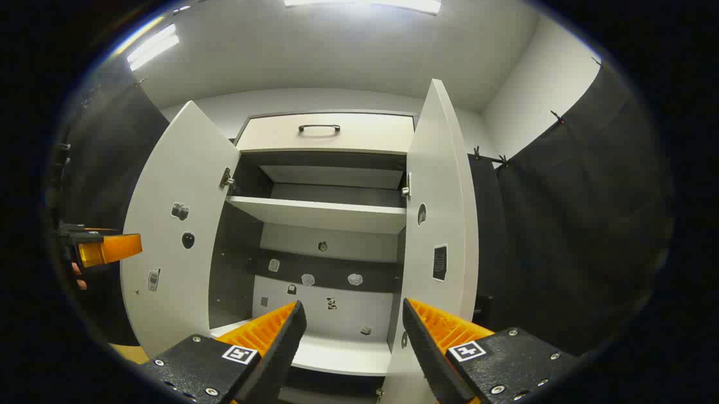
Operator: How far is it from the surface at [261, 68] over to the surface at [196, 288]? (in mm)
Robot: I'd say 2388 millimeters.
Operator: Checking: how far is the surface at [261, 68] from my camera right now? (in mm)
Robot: It's 1602 millimeters away.
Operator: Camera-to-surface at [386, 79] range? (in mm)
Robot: Approximately 1852 millimeters.
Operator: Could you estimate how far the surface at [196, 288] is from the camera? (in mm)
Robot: Estimated at 286 millimeters.
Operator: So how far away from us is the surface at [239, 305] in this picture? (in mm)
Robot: The camera is 426 millimeters from the surface at [239, 305].
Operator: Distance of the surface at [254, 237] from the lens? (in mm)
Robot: Roughly 530 millimeters.
